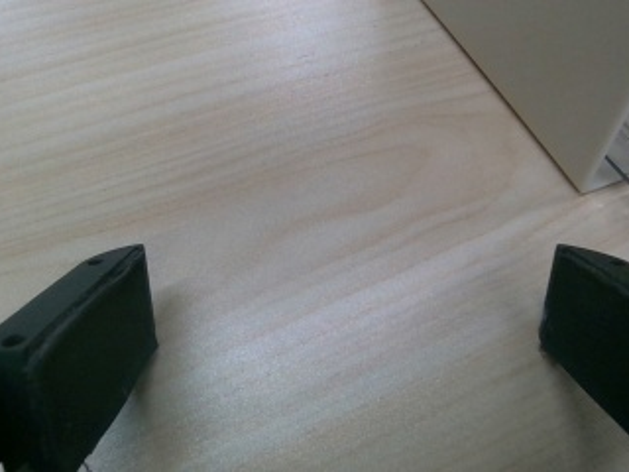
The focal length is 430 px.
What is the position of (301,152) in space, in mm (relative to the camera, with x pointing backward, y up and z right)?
(-161, 31, -5)

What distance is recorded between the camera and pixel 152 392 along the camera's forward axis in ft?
0.349

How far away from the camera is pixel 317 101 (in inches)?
6.80

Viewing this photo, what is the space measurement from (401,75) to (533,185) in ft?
0.227

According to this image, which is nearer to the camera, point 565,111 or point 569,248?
point 569,248

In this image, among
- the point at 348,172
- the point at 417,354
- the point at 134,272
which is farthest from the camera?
the point at 348,172

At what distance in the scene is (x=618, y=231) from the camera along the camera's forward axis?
5.77 inches

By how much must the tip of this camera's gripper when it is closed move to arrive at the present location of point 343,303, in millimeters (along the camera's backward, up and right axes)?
(-21, -14, 2)

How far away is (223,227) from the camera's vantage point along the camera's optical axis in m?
0.146

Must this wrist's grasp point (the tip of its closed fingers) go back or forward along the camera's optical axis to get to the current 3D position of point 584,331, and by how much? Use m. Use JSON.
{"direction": "back", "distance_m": 0.026}

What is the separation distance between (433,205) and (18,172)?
6.05 inches

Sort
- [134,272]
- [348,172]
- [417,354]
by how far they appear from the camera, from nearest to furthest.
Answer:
[134,272] < [417,354] < [348,172]

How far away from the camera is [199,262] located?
0.140m

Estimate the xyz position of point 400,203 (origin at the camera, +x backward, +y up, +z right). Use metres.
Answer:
(-0.151, 0.011, 0.030)

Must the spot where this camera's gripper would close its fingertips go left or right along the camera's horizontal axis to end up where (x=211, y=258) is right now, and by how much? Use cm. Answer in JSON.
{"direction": "left", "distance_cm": 4.1}

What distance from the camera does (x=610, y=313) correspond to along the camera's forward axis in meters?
0.081

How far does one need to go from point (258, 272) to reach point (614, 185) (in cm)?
12.9

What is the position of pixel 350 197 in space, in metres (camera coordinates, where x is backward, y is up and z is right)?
(-0.152, 0.014, 0.013)

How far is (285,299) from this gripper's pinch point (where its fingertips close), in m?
0.029

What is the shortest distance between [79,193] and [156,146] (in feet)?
0.107

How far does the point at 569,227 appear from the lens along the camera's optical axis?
147mm

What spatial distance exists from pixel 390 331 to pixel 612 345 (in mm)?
60

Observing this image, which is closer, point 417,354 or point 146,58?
point 417,354

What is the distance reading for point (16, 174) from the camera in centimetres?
15.6

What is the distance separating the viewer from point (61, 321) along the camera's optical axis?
6.8 centimetres

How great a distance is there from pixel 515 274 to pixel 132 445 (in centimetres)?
12.1

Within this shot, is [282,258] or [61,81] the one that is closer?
[282,258]
